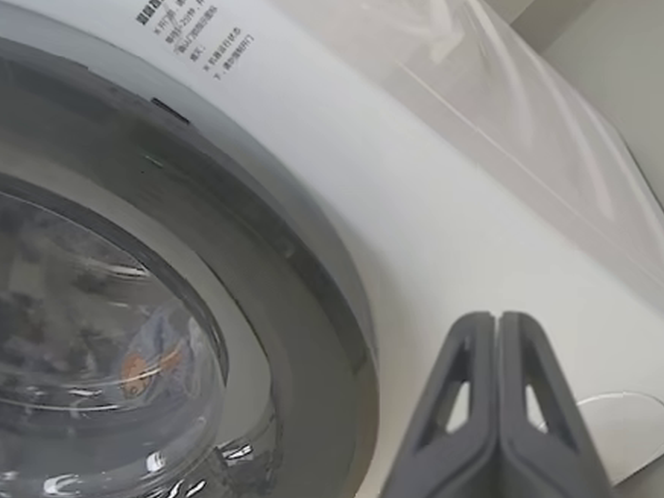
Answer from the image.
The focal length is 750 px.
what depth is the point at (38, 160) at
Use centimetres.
Approximately 38.2 centimetres.
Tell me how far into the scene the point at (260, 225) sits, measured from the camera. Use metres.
It's 0.380 metres away.
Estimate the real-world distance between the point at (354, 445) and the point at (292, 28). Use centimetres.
Looks like 25.6 centimetres.
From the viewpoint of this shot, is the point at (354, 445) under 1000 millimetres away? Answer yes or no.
yes
